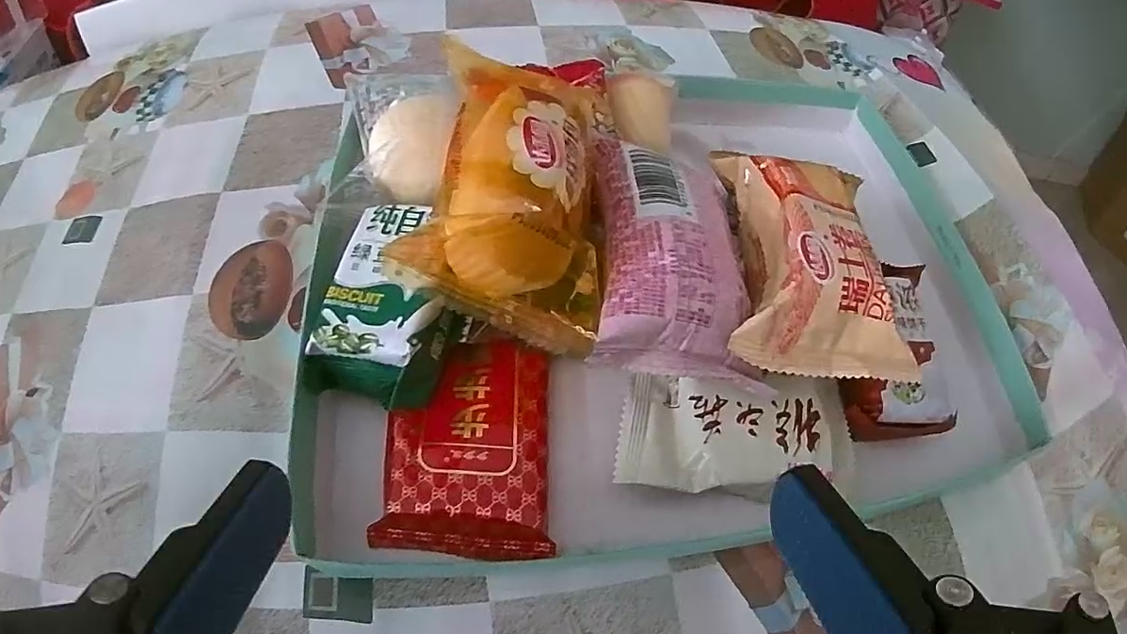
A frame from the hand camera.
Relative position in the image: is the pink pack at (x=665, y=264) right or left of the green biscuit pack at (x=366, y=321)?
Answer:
right
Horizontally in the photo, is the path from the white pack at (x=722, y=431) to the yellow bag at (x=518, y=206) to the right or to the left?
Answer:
left
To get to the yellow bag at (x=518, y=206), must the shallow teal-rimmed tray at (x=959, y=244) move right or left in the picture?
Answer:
left
